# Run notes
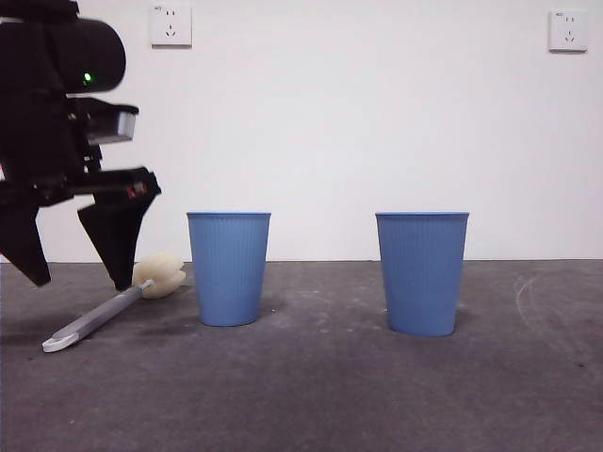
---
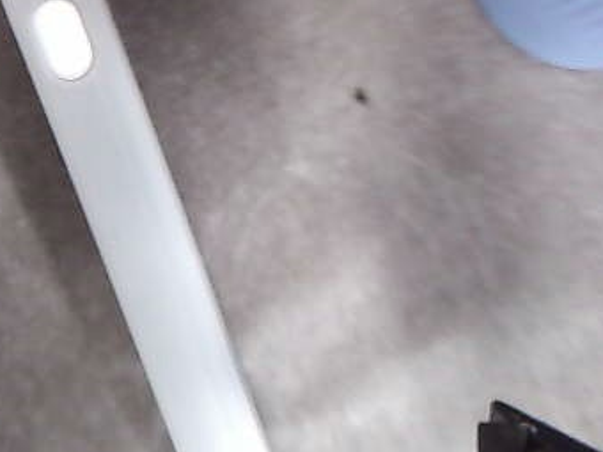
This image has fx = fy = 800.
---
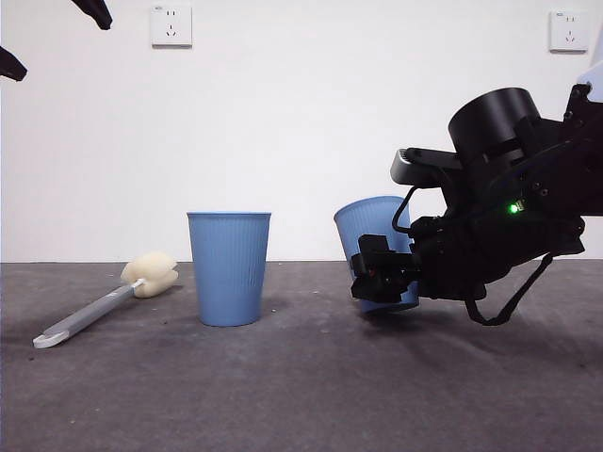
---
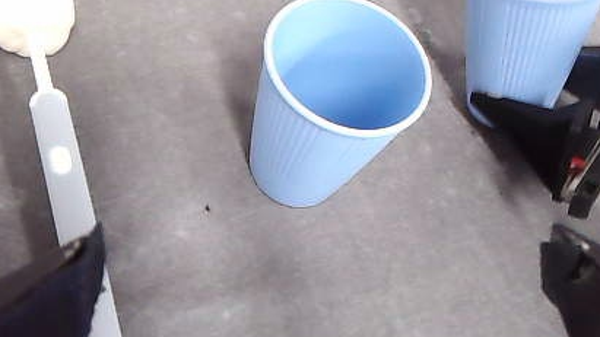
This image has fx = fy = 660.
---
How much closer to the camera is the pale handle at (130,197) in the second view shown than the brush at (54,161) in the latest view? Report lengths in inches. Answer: 7 in.
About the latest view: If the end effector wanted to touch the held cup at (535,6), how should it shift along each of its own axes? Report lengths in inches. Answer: 5 in right, 0 in up, 10 in forward.
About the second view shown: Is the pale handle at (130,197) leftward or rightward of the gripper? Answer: Left.
